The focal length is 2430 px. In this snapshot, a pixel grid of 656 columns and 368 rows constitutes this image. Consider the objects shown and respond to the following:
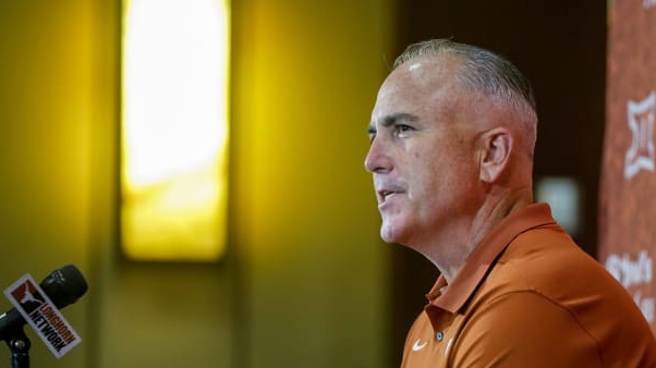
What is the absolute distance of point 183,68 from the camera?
13.6 m

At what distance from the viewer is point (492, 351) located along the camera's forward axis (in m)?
4.15

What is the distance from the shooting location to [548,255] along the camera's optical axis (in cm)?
445

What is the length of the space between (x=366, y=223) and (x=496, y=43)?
4.20 ft

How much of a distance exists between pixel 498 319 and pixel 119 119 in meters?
9.44

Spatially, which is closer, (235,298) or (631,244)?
(631,244)

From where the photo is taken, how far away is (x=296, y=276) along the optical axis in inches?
541

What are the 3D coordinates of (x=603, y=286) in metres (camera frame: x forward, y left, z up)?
(4.38, -0.50, -0.19)

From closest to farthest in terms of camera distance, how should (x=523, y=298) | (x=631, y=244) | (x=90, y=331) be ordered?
1. (x=523, y=298)
2. (x=631, y=244)
3. (x=90, y=331)

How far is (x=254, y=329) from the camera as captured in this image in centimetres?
1356

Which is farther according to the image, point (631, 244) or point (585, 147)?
point (585, 147)

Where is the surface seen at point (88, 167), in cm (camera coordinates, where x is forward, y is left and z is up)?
(1361, 134, 9)

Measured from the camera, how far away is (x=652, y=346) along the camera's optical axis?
4412mm

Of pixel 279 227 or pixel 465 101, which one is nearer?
pixel 465 101

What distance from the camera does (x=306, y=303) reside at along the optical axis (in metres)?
13.7

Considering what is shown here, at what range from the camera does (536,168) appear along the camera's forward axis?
1393cm

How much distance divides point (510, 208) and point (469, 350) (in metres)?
0.80

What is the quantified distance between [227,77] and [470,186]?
28.7 ft

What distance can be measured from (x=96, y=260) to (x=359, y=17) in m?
2.03

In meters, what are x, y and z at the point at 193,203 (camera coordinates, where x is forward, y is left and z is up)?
(13.48, 0.75, -0.11)

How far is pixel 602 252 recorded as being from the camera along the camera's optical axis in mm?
6795

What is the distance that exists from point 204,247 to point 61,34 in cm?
144

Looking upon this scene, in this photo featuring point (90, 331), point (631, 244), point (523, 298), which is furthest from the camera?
point (90, 331)
